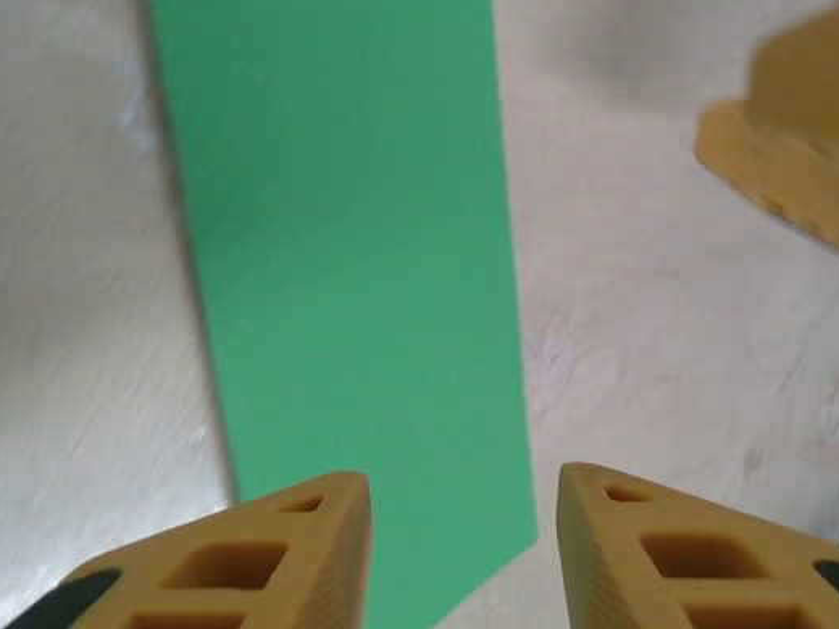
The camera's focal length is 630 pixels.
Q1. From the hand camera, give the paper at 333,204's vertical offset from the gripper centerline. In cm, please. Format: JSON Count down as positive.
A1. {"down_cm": -1.8}

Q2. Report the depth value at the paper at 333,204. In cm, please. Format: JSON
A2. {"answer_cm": 15.4}

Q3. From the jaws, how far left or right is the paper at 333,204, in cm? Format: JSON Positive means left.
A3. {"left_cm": 3.1}

